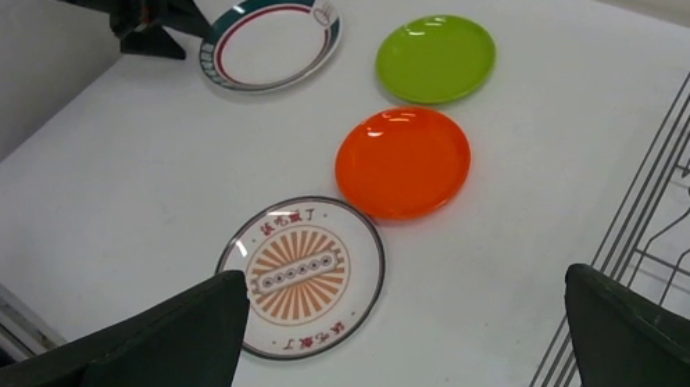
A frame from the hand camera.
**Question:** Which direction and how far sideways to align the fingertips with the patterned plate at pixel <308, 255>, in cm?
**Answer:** 11.5 centimeters left

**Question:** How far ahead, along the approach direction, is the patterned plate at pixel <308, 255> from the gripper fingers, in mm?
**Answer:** 250 millimeters

